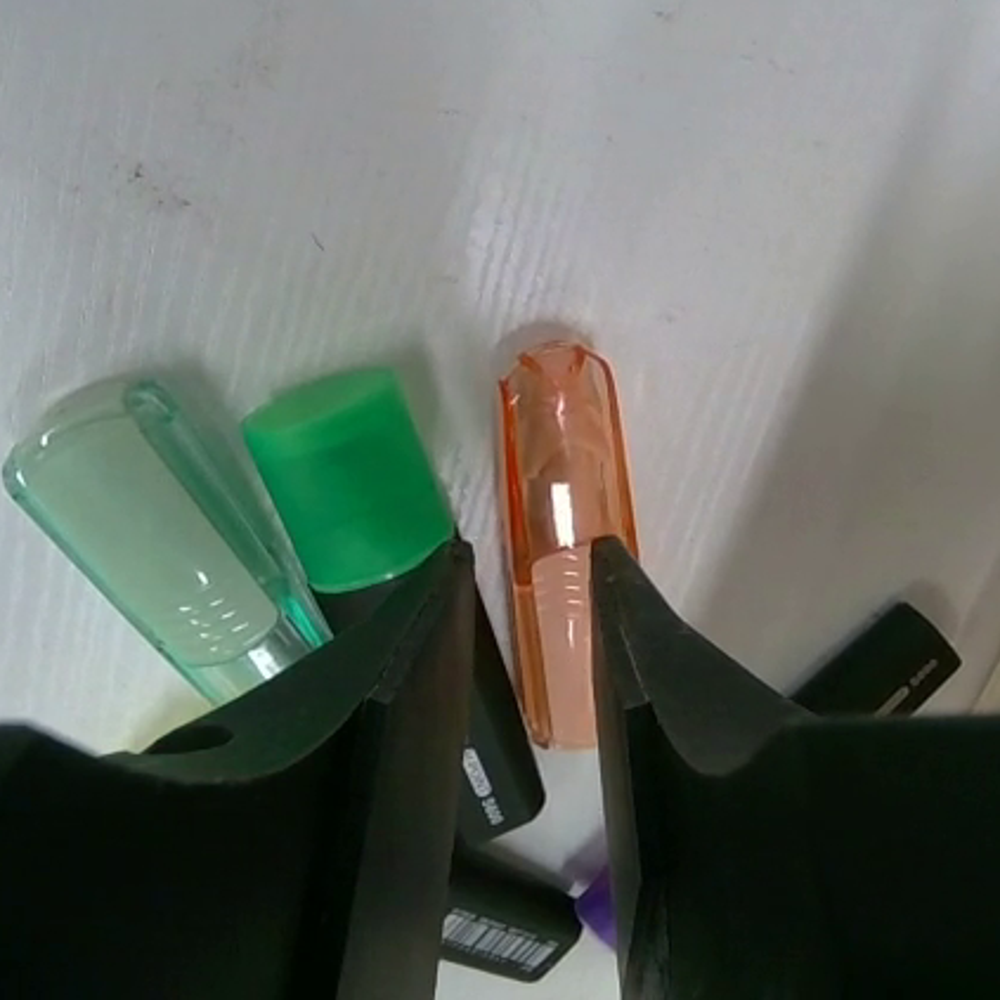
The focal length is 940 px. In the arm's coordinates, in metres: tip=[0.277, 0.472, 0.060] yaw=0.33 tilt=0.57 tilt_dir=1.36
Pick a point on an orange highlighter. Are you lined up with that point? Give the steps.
Orange highlighter: pixel (568, 497)
Going straight down, the gripper lands at: (498, 502)
Offset right in the picture ≈ 0.011 m
Offset up in the picture ≈ 0.002 m
Picture right, in the arm's axes = (cos(yaw), sin(yaw)) = (cos(0.33), sin(0.33)) = (0.946, 0.324)
Picture up, in the arm's axes = (-sin(yaw), cos(yaw)) = (-0.324, 0.946)
Move = offset right * picture right + offset up * picture up = 0.011 * (0.946, 0.324) + 0.002 * (-0.324, 0.946) = (0.010, 0.005) m
New position = tip + move = (0.277, 0.472) + (0.010, 0.005) = (0.287, 0.477) m
Distance to move = sqrt(0.010^2 + 0.005^2) = 0.011 m
Lined up (within 0.02 m)? 0.011 < 0.02, so yes
